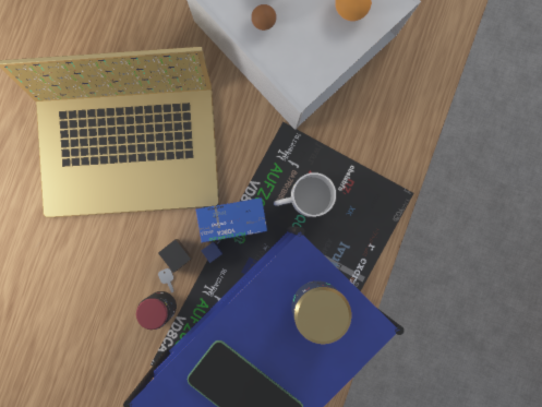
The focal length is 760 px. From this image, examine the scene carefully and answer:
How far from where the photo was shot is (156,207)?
1510 millimetres

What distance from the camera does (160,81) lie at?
4.735 feet

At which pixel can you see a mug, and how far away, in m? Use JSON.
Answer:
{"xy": [311, 195], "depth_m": 1.519}

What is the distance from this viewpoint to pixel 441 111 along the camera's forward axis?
5.026ft

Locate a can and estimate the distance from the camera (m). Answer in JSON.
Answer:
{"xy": [321, 312], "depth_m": 0.971}

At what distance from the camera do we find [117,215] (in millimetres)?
1521

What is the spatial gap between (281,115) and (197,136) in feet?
0.570

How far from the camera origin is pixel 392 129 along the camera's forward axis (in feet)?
5.020

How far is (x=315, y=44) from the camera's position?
4.268 feet

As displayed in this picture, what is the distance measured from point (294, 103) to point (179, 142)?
1.033 ft

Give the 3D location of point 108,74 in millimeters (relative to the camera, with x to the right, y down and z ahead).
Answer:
(-298, -236, 1388)

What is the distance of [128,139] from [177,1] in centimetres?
29.6

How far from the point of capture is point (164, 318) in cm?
137.8

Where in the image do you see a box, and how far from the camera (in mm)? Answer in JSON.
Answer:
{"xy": [231, 219], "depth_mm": 1445}

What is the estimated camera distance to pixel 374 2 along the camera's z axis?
4.277ft

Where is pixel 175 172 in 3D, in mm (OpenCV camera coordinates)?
(-192, -61, 1512)

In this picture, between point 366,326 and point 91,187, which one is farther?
point 91,187

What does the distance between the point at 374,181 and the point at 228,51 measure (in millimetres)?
387

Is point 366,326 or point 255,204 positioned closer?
point 366,326

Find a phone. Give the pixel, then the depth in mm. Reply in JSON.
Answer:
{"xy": [245, 393], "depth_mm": 1068}
